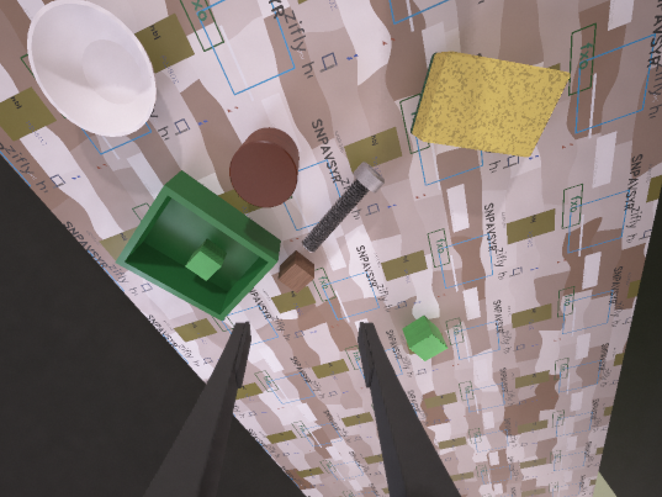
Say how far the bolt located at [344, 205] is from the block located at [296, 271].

About 9.4 cm.

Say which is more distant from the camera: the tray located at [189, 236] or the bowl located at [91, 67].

The tray.

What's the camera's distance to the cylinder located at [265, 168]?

About 25.8 cm.

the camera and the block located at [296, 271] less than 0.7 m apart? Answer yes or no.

Yes.

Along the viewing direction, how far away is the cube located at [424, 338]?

About 41.5 cm.

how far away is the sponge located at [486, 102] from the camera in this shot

About 27.0 cm.

